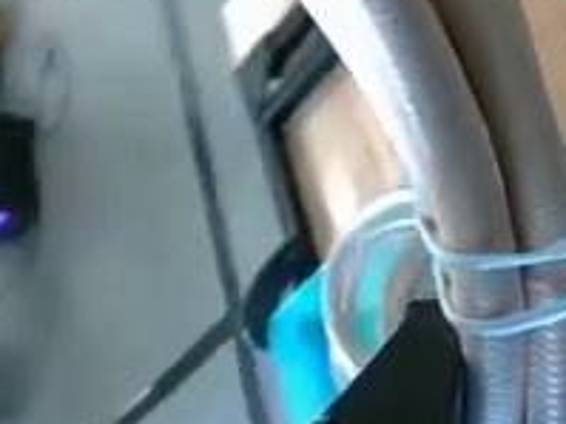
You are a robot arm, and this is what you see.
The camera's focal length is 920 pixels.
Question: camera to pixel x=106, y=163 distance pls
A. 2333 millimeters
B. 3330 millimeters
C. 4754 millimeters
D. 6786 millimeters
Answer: B. 3330 millimeters

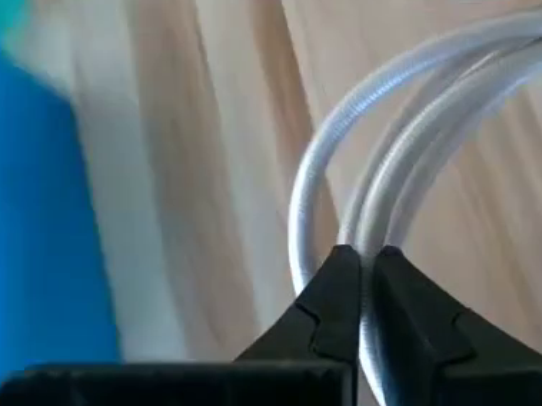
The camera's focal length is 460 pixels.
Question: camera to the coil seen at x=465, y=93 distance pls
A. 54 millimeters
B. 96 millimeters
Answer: B. 96 millimeters

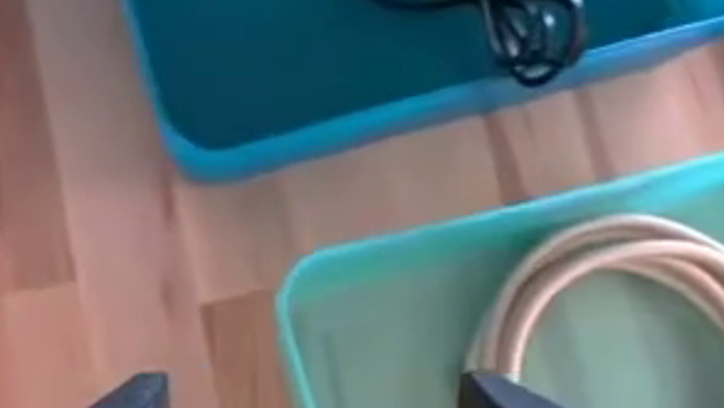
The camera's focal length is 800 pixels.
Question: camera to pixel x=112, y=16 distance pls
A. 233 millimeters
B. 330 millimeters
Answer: B. 330 millimeters

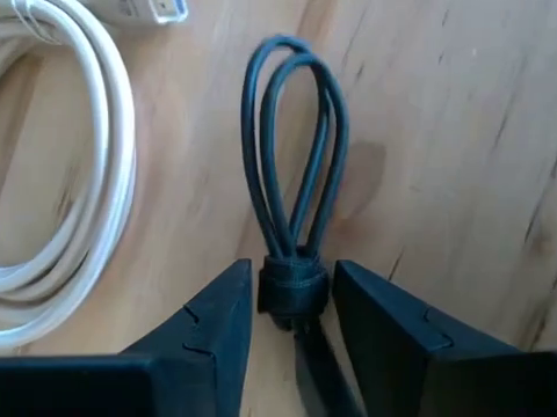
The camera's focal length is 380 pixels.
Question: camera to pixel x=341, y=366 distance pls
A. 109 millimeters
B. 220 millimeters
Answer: A. 109 millimeters

